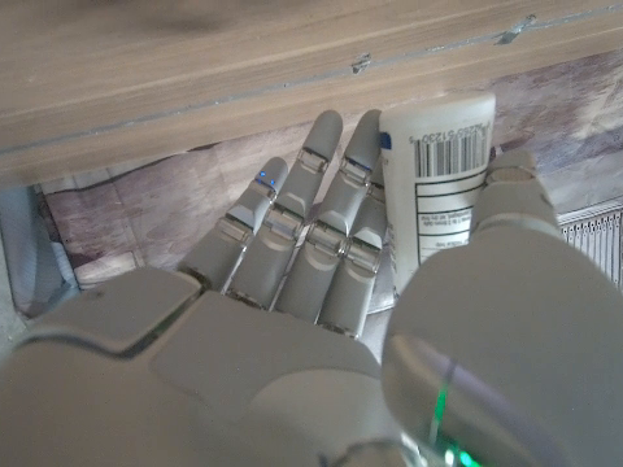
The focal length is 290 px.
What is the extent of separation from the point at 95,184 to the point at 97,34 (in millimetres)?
553

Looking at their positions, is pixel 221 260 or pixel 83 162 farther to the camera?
pixel 83 162

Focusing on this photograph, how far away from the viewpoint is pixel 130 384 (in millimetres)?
54

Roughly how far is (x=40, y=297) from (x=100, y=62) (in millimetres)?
580

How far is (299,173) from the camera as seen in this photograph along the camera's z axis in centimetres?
11.8

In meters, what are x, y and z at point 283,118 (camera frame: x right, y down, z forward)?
(-0.047, -0.177, 0.489)

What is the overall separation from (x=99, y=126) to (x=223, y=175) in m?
0.280

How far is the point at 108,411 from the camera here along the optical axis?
0.163ft

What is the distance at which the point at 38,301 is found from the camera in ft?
1.805

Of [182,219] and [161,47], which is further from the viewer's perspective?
[182,219]

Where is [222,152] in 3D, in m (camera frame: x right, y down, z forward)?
(-0.178, -0.149, 0.578)

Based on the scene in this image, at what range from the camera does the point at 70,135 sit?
1.038ft

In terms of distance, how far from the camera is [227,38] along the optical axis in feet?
0.643

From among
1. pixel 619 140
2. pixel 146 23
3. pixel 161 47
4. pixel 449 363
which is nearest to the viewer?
pixel 449 363

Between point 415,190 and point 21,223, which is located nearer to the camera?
point 415,190

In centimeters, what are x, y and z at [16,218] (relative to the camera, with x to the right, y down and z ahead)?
(-57.6, -2.7, 55.6)

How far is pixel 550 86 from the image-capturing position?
1.957 feet

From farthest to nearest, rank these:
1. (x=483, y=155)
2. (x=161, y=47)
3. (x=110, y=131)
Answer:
(x=110, y=131), (x=161, y=47), (x=483, y=155)

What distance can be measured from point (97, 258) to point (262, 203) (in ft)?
2.147

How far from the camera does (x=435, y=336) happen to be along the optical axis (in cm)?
4.8

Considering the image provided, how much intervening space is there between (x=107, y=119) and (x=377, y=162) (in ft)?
0.995

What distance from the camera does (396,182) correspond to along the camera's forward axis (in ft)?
0.345

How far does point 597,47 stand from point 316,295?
74.0cm
